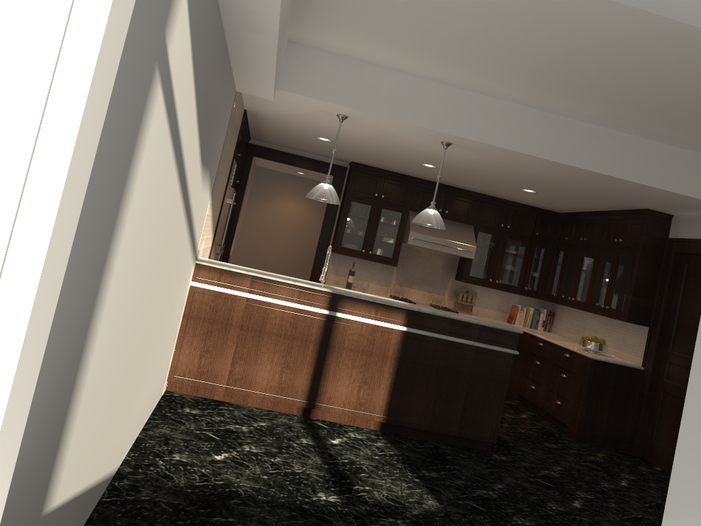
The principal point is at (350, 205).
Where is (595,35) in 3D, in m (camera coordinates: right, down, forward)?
(1.44, -1.00, 3.55)

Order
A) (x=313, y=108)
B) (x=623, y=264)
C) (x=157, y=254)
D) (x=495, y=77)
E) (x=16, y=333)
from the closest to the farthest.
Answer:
(x=16, y=333) < (x=157, y=254) < (x=495, y=77) < (x=313, y=108) < (x=623, y=264)

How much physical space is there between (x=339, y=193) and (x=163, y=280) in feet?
16.9

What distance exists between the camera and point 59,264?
118 centimetres

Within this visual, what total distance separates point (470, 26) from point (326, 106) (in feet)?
5.54

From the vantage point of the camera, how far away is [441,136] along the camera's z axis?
210 inches

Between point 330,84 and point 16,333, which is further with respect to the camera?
point 330,84

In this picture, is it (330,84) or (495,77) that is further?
(330,84)

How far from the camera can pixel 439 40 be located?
4201 mm

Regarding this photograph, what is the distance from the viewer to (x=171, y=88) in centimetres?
234

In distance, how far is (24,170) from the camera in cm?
108

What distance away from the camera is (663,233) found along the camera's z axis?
21.7 feet

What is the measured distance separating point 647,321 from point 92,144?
6666 millimetres

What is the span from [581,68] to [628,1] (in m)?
2.86

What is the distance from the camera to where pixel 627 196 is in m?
6.17

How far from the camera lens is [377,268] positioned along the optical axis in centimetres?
846

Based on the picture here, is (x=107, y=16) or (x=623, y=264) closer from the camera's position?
(x=107, y=16)

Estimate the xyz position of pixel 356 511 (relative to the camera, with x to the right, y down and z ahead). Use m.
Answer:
(0.03, 1.75, 3.46)

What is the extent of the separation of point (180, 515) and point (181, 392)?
79.8 inches

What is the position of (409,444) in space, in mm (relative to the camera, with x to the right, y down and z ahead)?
(485, 1955, 4946)

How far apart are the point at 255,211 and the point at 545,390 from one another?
21.4 feet

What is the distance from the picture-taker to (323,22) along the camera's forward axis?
14.3 ft

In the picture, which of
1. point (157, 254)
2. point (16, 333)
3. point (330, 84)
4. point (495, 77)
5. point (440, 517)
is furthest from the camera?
point (330, 84)
